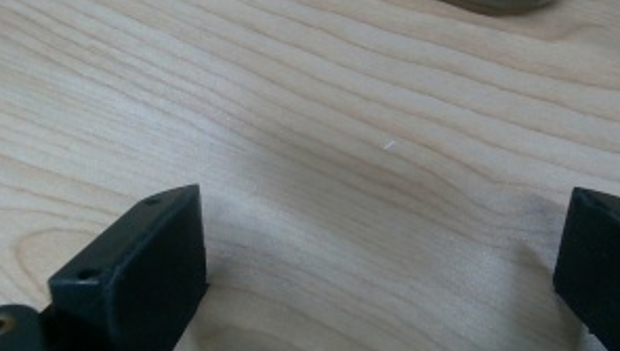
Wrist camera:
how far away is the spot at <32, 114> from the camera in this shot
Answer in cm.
I'd estimate 13.0 cm.

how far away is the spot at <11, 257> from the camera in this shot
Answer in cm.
I'd estimate 10.8 cm.

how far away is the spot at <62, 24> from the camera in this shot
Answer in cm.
I'd estimate 14.7 cm.

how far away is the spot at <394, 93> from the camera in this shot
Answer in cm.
I'd estimate 12.6 cm.

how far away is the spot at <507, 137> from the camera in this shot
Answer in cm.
I'd estimate 11.7 cm.

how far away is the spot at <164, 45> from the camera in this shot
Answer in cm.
I'd estimate 14.0 cm.

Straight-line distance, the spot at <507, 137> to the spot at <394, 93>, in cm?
Close to 3.2 cm.

